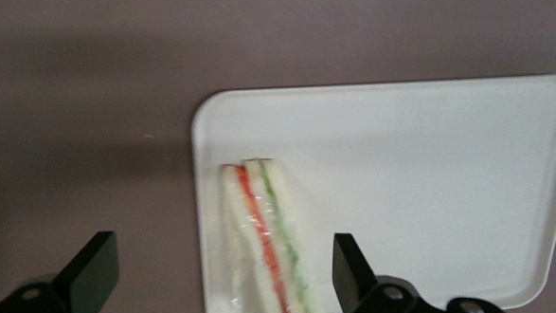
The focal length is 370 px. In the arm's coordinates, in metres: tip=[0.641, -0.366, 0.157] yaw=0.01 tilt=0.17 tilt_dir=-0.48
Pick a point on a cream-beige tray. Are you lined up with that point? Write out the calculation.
Cream-beige tray: pixel (422, 172)
Going straight down, the gripper lands at: (212, 137)
Error right in the image ≈ 0.200 m
Error up in the image ≈ -0.047 m
Image right, in the arm's axes = (cos(yaw), sin(yaw)) = (cos(0.01), sin(0.01)) = (1.000, 0.010)
Image up, in the arm's axes = (-sin(yaw), cos(yaw)) = (-0.010, 1.000)
Move = error right × image right + error up × image up = 0.200 × (1.000, 0.010) + (-0.047) × (-0.010, 1.000) = (0.200, -0.045) m
Goal = tip + move = (0.641, -0.366) + (0.200, -0.045) = (0.841, -0.411) m
Distance to move = √(0.200² + (-0.045)²) = 0.205 m
Lined up (within 0.02 m)? 0.205 ≥ 0.02, so no
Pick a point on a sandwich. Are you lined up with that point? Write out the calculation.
Sandwich: pixel (266, 253)
Going straight down, the gripper lands at: (212, 137)
Error right in the image ≈ 0.035 m
Error up in the image ≈ -0.080 m
Image right, in the arm's axes = (cos(yaw), sin(yaw)) = (cos(0.01), sin(0.01)) = (1.000, 0.010)
Image up, in the arm's axes = (-sin(yaw), cos(yaw)) = (-0.010, 1.000)
Move = error right × image right + error up × image up = 0.035 × (1.000, 0.010) + (-0.080) × (-0.010, 1.000) = (0.036, -0.080) m
Goal = tip + move = (0.641, -0.366) + (0.036, -0.080) = (0.677, -0.446) m
Distance to move = √(0.036² + (-0.080)²) = 0.088 m
Lined up (within 0.02 m)? 0.088 ≥ 0.02, so no
